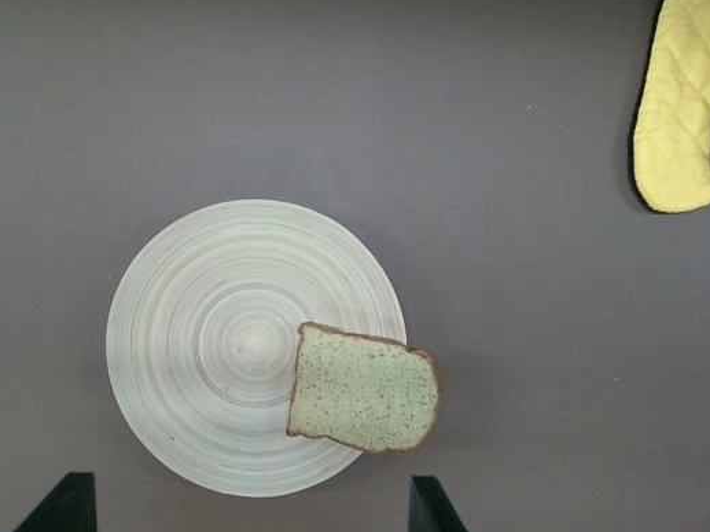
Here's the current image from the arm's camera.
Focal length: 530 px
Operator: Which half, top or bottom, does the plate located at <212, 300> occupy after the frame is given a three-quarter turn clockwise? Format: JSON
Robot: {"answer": "bottom"}
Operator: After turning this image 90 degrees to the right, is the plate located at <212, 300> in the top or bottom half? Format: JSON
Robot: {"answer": "top"}
